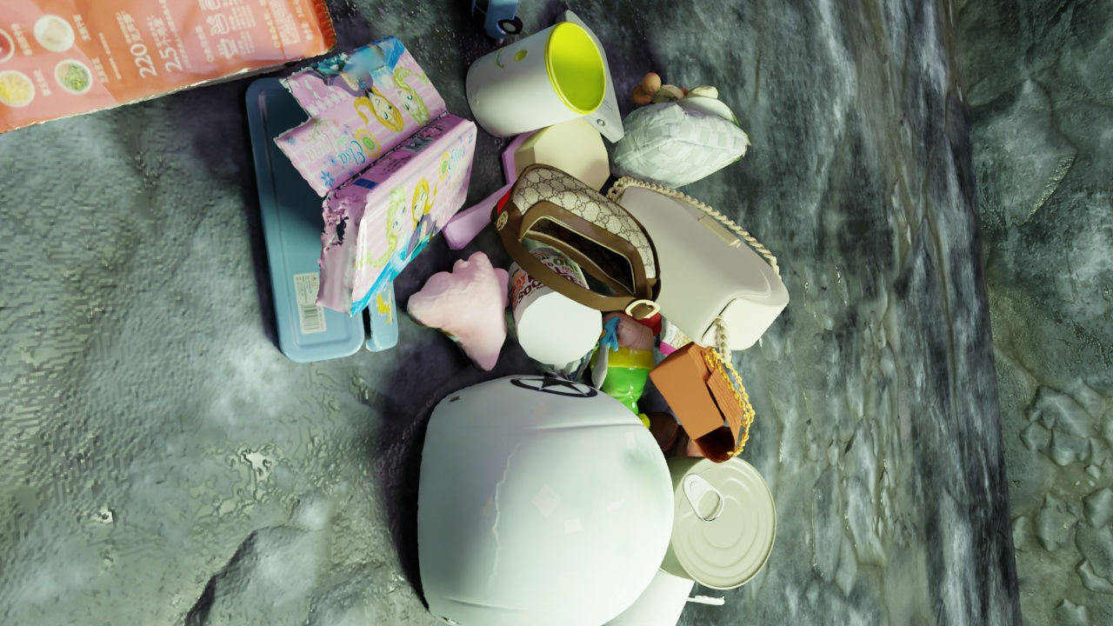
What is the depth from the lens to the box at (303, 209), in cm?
60.1
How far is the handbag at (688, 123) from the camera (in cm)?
92.1
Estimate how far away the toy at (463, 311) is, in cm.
69.5
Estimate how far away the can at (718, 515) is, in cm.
80.7
